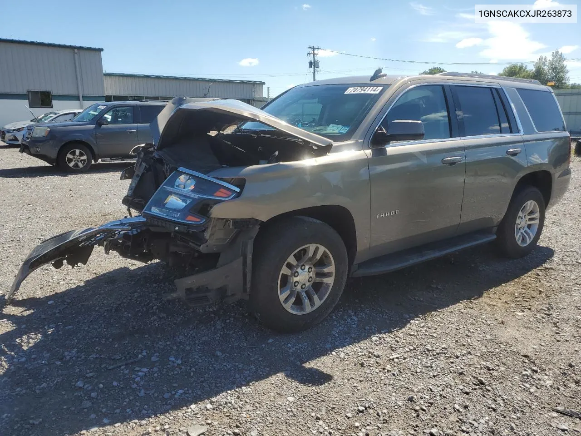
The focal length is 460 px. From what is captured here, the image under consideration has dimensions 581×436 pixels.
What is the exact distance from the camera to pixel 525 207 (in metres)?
5.36

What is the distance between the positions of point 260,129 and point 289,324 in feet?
5.74

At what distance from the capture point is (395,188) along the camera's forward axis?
12.6 feet

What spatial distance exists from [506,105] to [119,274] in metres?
4.50

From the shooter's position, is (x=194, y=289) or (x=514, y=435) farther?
(x=194, y=289)

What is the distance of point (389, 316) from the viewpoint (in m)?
3.94

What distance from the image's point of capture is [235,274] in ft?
10.5

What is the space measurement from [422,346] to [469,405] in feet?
2.32

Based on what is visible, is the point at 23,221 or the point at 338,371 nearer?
the point at 338,371

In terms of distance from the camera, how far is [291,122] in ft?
14.1

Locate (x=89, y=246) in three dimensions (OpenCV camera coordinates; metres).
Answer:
(-1.59, 0.23, 3.65)

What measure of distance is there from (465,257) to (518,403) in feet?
9.44

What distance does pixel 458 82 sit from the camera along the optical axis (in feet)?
15.2

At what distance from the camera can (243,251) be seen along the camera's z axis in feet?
10.6

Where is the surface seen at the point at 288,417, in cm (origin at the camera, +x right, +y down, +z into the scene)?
(-1, 114, 265)

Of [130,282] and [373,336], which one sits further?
[130,282]

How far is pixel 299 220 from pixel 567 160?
13.7 ft

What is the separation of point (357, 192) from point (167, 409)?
2034 mm

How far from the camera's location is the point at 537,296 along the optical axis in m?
4.42

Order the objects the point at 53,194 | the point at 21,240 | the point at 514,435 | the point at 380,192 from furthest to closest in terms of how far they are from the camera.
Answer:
1. the point at 53,194
2. the point at 21,240
3. the point at 380,192
4. the point at 514,435

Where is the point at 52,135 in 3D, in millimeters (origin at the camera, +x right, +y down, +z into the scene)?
(-5883, -2040, 11438)

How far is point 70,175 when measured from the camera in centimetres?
1144

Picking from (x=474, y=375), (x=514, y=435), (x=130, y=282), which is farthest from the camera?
(x=130, y=282)
